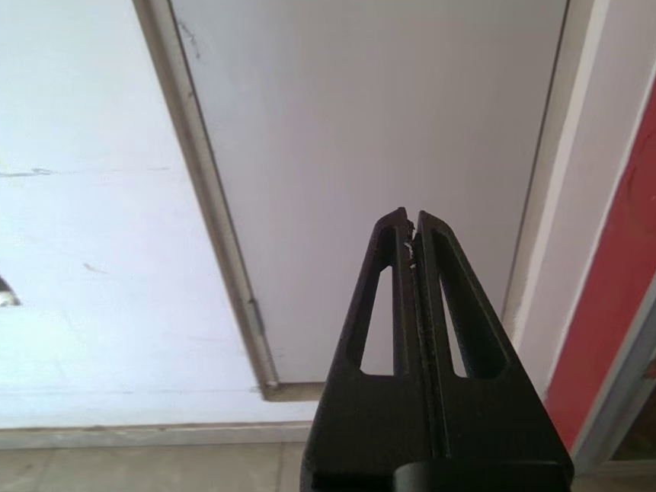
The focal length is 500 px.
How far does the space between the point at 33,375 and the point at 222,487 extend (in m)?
0.50

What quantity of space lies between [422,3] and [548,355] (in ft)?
2.49

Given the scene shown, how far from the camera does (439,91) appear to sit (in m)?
0.69

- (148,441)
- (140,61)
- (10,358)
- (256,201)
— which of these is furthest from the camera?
(148,441)

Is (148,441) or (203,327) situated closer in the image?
(203,327)

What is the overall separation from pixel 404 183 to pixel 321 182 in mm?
135

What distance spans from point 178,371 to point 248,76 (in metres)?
0.70

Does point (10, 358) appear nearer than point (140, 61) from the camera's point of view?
No

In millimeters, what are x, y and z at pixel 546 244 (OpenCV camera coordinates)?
(379, -3, 826)

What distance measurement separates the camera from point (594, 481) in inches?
43.90

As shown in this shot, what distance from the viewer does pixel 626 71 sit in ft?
2.04

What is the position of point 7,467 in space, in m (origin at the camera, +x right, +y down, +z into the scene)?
(-0.814, 0.566, 1.324)

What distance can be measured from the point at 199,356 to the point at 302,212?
441 mm

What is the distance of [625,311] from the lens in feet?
2.34

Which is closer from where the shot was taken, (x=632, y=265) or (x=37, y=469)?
(x=632, y=265)

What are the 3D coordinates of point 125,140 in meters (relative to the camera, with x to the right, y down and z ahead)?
(-0.291, -0.154, 0.742)

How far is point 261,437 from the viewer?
1277mm

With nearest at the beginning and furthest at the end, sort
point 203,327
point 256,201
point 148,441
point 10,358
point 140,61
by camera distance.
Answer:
point 140,61 < point 256,201 < point 203,327 < point 10,358 < point 148,441

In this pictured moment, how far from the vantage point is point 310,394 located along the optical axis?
1.18 metres

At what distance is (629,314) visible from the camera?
27.69 inches

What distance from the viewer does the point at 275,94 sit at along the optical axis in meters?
0.71

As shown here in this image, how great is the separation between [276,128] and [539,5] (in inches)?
15.51

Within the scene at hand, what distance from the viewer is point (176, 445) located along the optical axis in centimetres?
131.1
